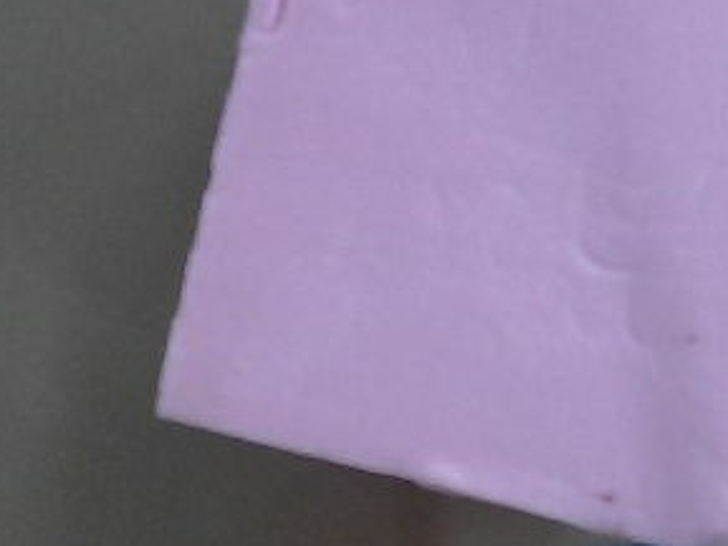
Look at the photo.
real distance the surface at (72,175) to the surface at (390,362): 78 mm
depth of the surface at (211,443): 176 mm
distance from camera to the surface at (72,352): 176 mm
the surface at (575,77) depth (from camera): 118 mm
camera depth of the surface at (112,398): 176 mm
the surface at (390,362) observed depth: 117 mm
